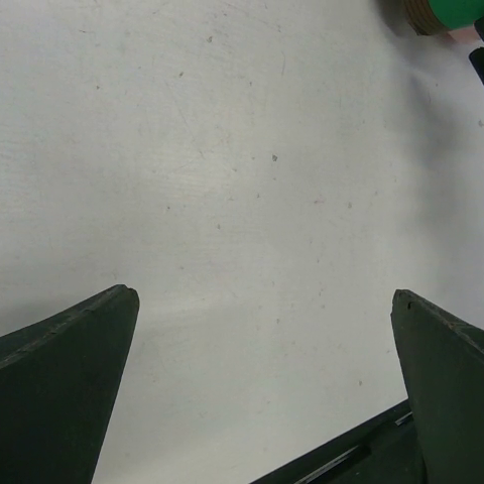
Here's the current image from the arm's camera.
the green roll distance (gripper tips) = 368 mm
